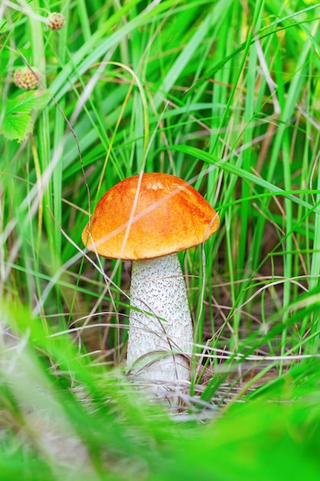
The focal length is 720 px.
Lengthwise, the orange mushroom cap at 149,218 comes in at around 0.074 m.
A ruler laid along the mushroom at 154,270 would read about 0.130 m.
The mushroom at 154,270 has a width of 0.076 m.
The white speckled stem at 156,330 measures 0.038 m across.
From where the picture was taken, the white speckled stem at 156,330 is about 0.440 m away.
